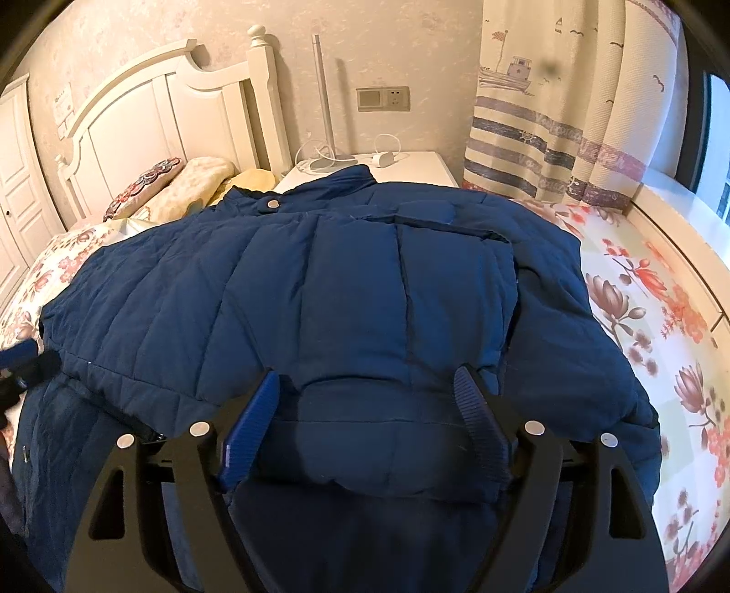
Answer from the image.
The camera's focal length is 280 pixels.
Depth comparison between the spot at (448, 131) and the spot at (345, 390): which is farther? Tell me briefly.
Looks like the spot at (448, 131).

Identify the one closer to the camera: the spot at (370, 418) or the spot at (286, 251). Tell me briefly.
The spot at (370, 418).

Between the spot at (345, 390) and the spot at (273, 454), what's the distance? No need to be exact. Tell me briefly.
approx 4 centimeters

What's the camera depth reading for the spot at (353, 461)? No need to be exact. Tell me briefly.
It's roughly 9 centimeters from the lens.

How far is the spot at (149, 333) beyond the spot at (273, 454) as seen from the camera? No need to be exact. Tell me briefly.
The spot at (149, 333) is farther by 3 centimeters.

